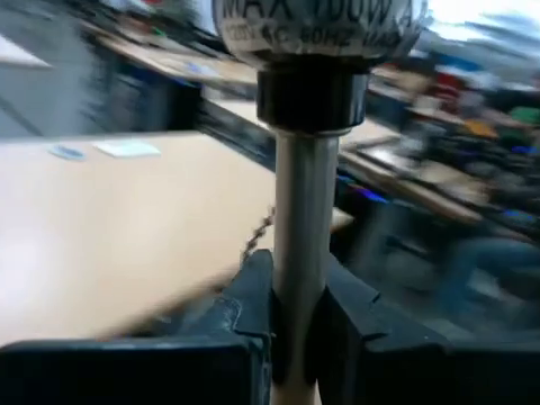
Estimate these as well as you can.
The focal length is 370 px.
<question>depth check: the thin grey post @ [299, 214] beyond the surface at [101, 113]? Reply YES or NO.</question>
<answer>NO.</answer>
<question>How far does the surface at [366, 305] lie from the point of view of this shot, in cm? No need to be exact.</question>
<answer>Close to 7 cm.</answer>
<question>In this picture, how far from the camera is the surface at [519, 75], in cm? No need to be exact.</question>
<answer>The surface at [519, 75] sits about 363 cm away.</answer>
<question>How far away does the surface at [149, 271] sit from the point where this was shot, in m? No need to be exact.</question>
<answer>Estimated at 0.71 m.</answer>
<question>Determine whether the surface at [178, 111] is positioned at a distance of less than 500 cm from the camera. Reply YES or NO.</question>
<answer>YES.</answer>
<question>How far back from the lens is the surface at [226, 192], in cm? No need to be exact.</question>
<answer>Approximately 113 cm.</answer>
